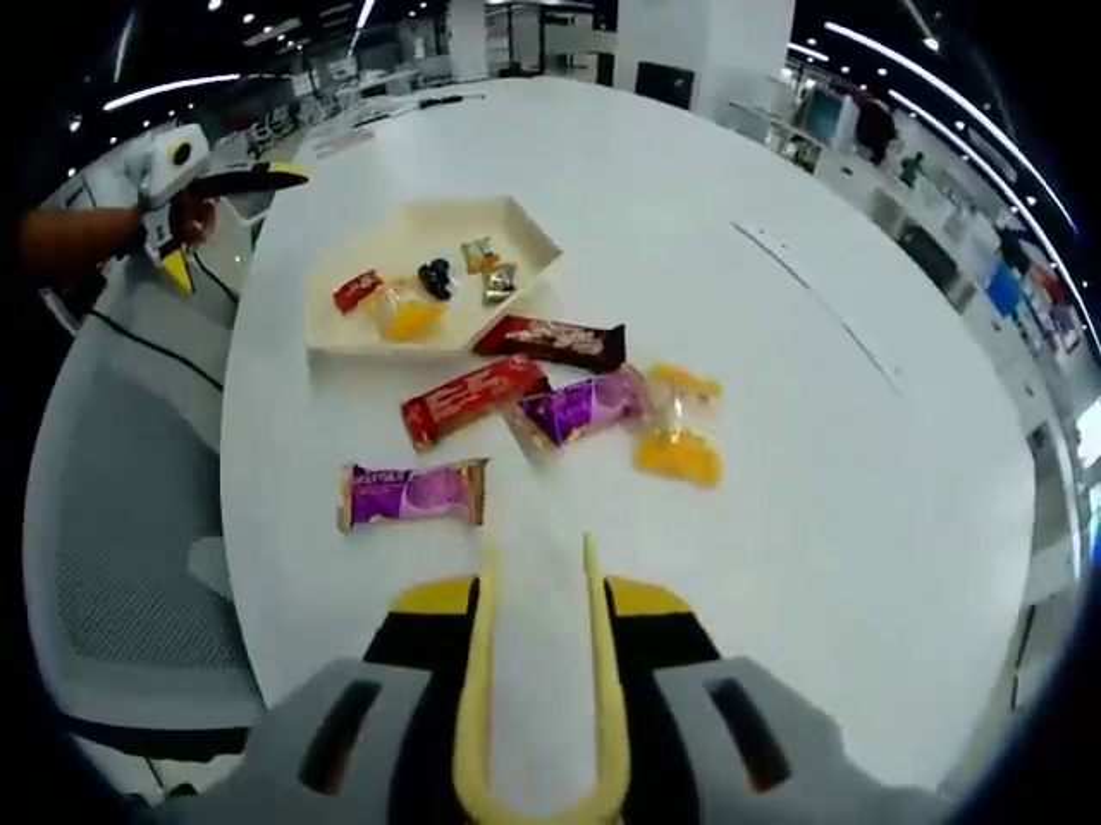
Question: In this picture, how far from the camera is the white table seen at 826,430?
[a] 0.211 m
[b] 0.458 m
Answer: a

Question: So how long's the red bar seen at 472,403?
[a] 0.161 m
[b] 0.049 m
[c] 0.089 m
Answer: c

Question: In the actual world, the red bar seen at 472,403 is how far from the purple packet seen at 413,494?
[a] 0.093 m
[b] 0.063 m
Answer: b

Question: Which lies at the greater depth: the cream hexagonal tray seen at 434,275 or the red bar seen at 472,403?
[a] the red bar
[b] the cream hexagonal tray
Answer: b

